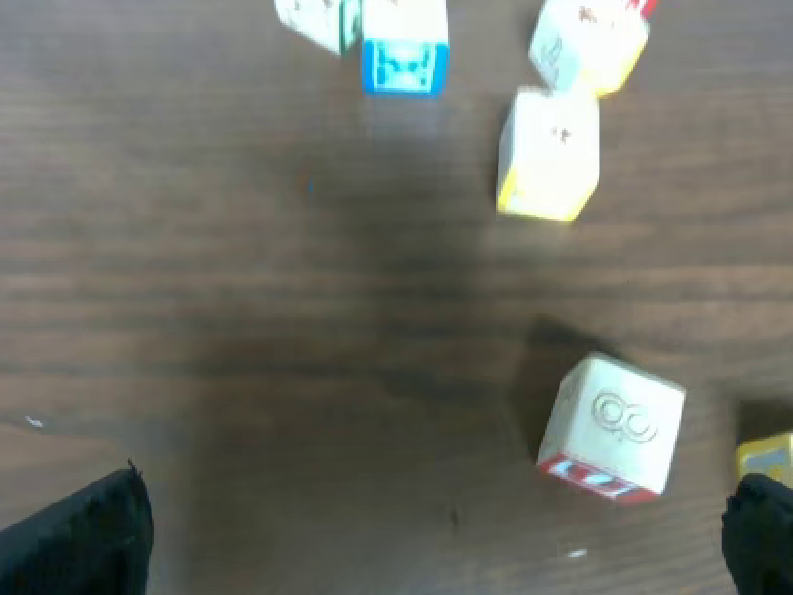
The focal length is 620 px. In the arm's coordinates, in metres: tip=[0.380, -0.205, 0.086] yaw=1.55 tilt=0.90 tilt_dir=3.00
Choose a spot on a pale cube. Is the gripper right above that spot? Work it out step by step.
Pale cube: pixel (589, 39)
Spot straight below the gripper: (386, 542)
Error right in the picture ≈ 0.064 m
Error up in the picture ≈ 0.171 m
Picture right, in the arm's axes = (cos(yaw), sin(yaw)) = (cos(1.55), sin(1.55)) = (0.021, 1.000)
Picture up, in the arm's axes = (-sin(yaw), cos(yaw)) = (-1.000, 0.021)
Move = error right × picture right + error up × picture up = 0.064 × (0.021, 1.000) + 0.171 × (-1.000, 0.021) = (-0.170, 0.068) m
Goal = tip + move = (0.380, -0.205) + (-0.170, 0.068) = (0.210, -0.137) m
Length of the move = √((-0.170)² + 0.068²) = 0.183 m
Lined up (within 0.02 m)? 0.183 ≥ 0.02, so no
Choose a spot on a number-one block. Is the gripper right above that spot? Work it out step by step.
Number-one block: pixel (406, 50)
Spot straight below the gripper: (386, 542)
Error right in the picture ≈ -0.002 m
Error up in the picture ≈ 0.162 m
Picture right, in the arm's axes = (cos(yaw), sin(yaw)) = (cos(1.55), sin(1.55)) = (0.021, 1.000)
Picture up, in the arm's axes = (-sin(yaw), cos(yaw)) = (-1.000, 0.021)
Move = error right × picture right + error up × picture up = -0.002 × (0.021, 1.000) + 0.162 × (-1.000, 0.021) = (-0.162, 0.001) m
Goal = tip + move = (0.380, -0.205) + (-0.162, 0.001) = (0.218, -0.204) m
Length of the move = √((-0.162)² + 0.001²) = 0.162 m
Lined up (within 0.02 m)? 0.162 ≥ 0.02, so no
